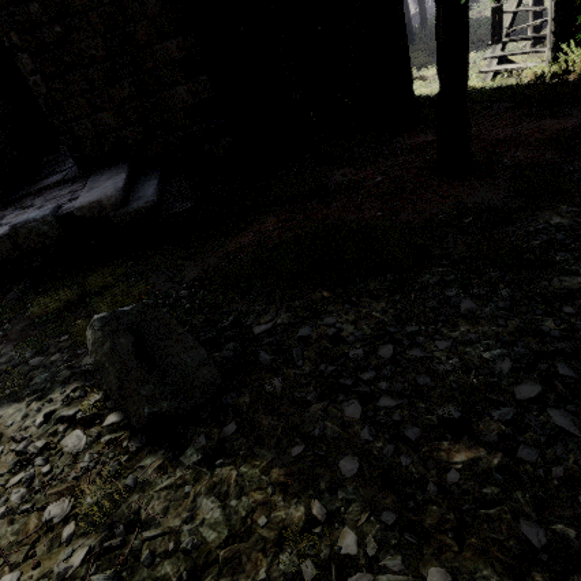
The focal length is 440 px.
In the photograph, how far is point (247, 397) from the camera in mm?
3638

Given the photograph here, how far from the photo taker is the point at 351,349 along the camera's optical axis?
150 inches

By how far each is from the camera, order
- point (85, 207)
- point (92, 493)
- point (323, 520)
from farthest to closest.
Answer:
1. point (85, 207)
2. point (92, 493)
3. point (323, 520)

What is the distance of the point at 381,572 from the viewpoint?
2.26m

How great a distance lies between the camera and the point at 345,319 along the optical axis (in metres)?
4.23

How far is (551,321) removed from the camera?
11.5 feet

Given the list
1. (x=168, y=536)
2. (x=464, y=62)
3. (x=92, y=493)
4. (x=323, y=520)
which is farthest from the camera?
(x=464, y=62)

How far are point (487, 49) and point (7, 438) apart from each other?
21.0 meters

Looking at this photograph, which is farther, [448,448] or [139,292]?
[139,292]

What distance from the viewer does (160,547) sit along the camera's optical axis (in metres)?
2.69

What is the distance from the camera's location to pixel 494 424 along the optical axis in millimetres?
2828

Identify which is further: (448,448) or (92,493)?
(92,493)

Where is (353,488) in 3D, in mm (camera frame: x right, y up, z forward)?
(389, -1205, 2692)

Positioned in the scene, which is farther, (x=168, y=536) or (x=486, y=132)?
(x=486, y=132)

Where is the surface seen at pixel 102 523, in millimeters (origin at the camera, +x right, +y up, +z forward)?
(-1227, -1520, 2916)

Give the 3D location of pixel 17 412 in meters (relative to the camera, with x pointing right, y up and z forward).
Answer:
(-2.68, -1.19, 4.35)

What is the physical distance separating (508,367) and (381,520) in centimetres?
147

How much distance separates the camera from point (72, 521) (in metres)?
3.00

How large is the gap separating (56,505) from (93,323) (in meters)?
1.30

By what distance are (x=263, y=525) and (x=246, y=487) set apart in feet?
1.06

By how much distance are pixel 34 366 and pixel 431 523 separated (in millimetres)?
4597

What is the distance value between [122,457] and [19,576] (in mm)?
894

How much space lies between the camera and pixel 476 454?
2681mm
